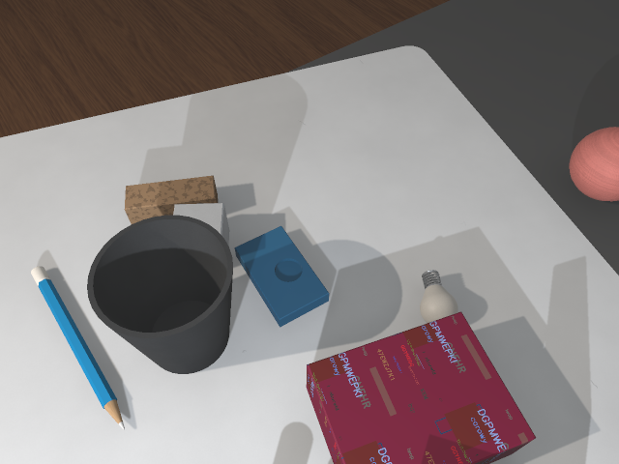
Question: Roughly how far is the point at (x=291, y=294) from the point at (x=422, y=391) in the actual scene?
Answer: 107 millimetres.

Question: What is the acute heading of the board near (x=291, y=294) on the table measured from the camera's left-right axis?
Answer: 59 degrees.

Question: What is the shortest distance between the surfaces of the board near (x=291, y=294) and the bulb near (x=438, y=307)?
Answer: 61 millimetres.

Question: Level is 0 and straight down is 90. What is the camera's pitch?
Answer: 54 degrees.

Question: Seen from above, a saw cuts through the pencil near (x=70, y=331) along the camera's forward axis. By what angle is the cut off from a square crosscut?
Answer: 52 degrees.

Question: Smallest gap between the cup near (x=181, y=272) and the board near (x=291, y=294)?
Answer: 26 millimetres.

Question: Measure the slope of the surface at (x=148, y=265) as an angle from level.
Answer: 82 degrees.

